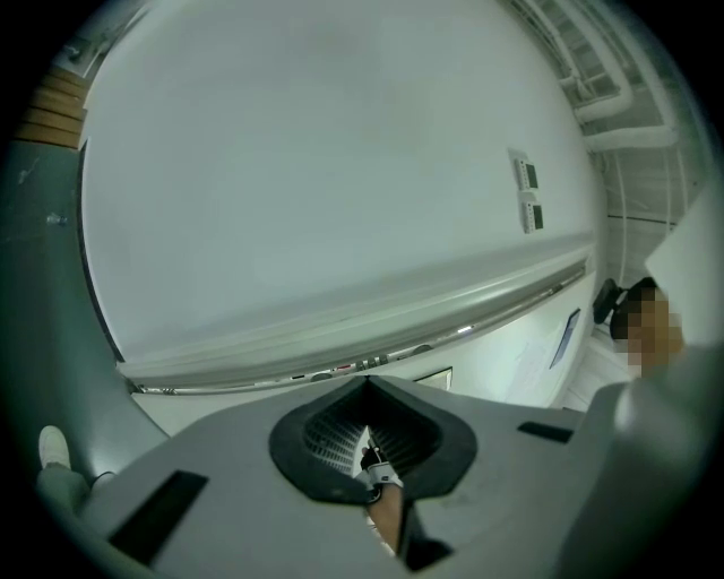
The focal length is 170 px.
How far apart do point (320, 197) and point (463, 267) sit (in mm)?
328

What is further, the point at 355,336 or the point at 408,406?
the point at 355,336

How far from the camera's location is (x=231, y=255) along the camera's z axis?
0.29m

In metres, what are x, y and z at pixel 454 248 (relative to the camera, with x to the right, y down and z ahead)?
(0.194, -0.095, 0.331)

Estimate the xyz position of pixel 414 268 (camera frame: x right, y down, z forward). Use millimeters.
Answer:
(105, -49, 334)

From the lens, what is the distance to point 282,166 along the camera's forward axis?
25.3 centimetres

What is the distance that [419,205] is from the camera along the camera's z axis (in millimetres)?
299

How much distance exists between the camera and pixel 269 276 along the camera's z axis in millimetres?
308

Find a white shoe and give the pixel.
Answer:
(51,447)

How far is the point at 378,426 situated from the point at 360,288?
0.854ft

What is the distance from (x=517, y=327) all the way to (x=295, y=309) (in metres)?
0.57

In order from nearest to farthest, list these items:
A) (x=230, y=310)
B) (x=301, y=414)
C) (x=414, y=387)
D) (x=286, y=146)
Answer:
(x=301, y=414) → (x=414, y=387) → (x=286, y=146) → (x=230, y=310)

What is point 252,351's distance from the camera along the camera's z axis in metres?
0.33

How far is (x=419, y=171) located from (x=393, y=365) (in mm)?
399

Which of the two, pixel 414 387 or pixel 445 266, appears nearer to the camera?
pixel 414 387

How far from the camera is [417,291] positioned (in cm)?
34.1

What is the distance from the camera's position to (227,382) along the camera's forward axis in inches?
12.69

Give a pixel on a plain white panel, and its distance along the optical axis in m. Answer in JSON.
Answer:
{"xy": [318, 193], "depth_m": 0.276}

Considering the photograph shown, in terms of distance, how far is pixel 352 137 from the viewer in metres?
0.25
